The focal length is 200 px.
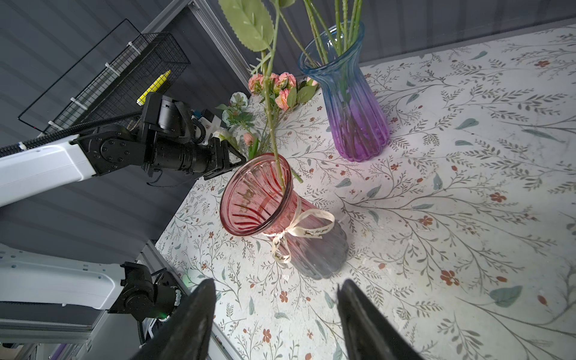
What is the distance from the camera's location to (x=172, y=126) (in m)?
0.35

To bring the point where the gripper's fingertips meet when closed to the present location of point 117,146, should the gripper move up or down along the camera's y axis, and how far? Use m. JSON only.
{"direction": "up", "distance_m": 0.093}

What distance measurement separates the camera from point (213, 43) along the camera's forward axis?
789 mm

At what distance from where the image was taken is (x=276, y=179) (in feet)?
0.87

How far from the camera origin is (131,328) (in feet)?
1.76

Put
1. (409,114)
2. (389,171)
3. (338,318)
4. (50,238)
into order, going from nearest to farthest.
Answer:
(338,318) < (389,171) < (409,114) < (50,238)

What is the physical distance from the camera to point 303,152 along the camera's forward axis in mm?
530

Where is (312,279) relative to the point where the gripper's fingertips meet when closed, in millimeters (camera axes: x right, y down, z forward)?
(63, 122, 261)

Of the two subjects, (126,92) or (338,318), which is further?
(126,92)

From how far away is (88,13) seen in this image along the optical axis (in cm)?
53.7

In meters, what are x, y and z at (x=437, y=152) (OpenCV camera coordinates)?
(0.279, -0.037, 0.350)

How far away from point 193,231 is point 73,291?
0.28 metres

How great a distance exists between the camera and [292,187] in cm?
20.7

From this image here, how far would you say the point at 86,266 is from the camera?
14.39 inches

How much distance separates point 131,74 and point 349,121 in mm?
648

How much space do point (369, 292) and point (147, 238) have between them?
0.74 metres

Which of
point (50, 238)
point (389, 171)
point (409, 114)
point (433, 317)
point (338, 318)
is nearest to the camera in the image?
point (433, 317)

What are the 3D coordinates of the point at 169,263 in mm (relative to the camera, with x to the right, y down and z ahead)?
(-316, 242, 591)

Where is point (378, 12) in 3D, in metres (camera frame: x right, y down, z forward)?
(0.249, -0.376, 0.496)

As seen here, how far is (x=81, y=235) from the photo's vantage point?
596 millimetres

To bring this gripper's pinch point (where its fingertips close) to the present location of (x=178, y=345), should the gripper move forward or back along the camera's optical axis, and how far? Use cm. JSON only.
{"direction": "back", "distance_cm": 3.2}

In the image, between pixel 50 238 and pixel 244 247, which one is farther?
pixel 50 238

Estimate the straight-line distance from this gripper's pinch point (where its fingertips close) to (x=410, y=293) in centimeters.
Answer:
27.7

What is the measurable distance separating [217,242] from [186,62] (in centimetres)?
49.4

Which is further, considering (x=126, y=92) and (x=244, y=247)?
(x=126, y=92)

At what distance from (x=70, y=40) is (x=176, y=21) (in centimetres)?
29.9

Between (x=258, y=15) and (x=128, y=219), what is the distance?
0.76 m
